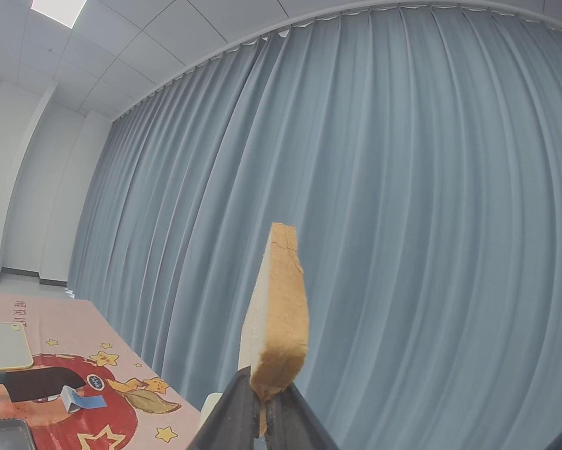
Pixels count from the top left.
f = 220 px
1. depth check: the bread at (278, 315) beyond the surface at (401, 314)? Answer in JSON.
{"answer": false}
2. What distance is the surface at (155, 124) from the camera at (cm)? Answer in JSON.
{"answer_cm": 199.5}
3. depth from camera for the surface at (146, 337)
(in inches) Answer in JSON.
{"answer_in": 47.0}
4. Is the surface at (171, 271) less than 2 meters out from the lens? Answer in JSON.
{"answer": true}
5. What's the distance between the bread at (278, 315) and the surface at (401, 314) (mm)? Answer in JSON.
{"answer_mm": 775}
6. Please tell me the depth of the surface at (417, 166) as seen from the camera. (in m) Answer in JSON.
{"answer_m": 0.777}
